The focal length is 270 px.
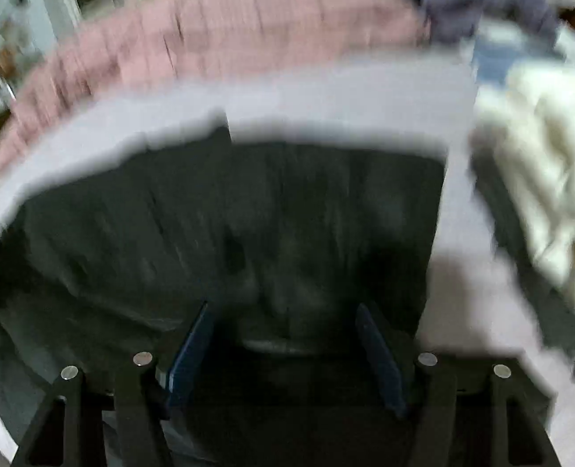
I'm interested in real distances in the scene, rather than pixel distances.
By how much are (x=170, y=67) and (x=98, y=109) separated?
1.034ft

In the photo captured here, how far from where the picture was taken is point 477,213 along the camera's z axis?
208 mm

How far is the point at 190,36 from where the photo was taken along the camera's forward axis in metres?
0.431

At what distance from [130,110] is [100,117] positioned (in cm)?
13.9

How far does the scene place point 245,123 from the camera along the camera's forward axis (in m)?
0.359

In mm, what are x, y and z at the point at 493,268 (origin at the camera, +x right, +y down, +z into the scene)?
(168, 29, 174)

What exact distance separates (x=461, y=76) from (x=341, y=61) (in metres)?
0.242

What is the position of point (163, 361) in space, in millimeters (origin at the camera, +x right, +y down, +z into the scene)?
(-38, 39, 71)

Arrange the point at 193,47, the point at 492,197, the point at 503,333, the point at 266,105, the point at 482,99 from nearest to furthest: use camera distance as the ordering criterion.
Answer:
1. the point at 503,333
2. the point at 482,99
3. the point at 492,197
4. the point at 266,105
5. the point at 193,47

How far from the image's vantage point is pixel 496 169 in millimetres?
185

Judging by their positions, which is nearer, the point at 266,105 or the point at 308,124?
the point at 308,124

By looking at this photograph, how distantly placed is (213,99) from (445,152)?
0.385 m

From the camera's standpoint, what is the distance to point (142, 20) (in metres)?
0.435

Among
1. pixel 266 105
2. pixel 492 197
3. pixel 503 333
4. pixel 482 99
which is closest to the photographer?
pixel 503 333

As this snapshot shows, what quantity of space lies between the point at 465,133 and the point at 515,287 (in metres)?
0.217

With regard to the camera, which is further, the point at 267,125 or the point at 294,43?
the point at 294,43

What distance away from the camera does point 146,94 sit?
0.524 meters

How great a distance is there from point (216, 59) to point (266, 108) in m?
0.203

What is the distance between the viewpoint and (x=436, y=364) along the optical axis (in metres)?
0.069

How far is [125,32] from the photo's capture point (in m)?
0.466

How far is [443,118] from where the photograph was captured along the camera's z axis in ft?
0.994

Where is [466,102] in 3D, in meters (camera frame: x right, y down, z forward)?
(0.281, -0.205, 0.322)

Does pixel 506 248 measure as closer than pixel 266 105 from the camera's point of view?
Yes
